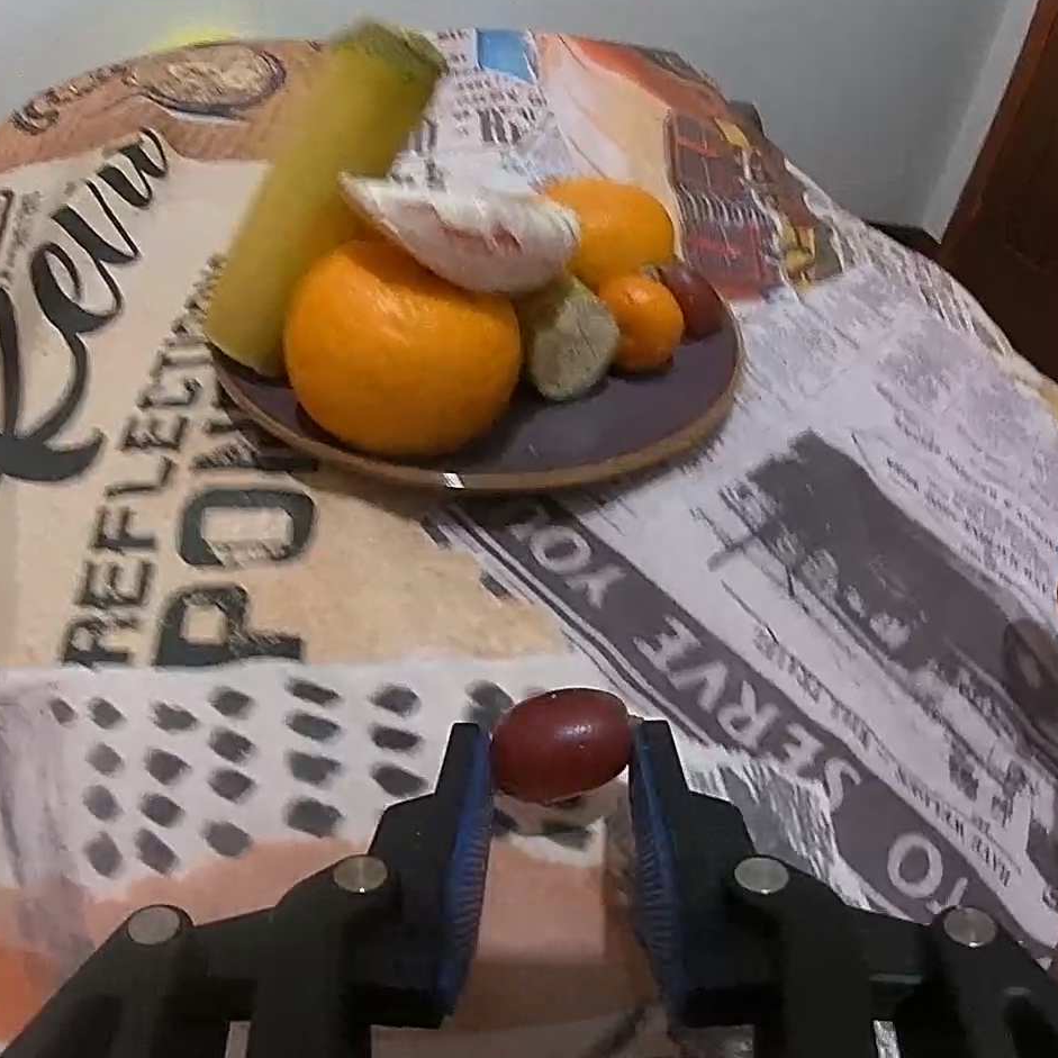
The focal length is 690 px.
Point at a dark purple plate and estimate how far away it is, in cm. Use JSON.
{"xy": [621, 405], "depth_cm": 22.7}
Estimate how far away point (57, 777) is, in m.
0.124
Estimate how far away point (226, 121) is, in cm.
34.8
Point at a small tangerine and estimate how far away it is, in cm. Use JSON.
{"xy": [639, 319], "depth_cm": 22.3}
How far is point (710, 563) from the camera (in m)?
0.191
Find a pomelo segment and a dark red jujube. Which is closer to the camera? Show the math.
Pomelo segment: at (469, 225), depth ≈ 14.8 cm
Dark red jujube: at (560, 743), depth ≈ 11.2 cm
Compare the depths: 11.2 < 14.8
Closer to the camera: dark red jujube
